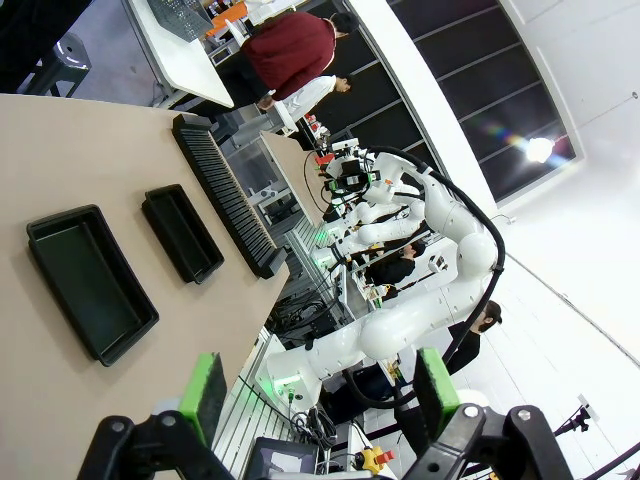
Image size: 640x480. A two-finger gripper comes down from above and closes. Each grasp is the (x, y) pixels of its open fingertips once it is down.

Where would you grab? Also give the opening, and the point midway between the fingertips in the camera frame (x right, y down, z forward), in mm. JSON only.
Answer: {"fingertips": [[45, 313], [73, 295]], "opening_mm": 55, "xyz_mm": [-303, 68, 340]}

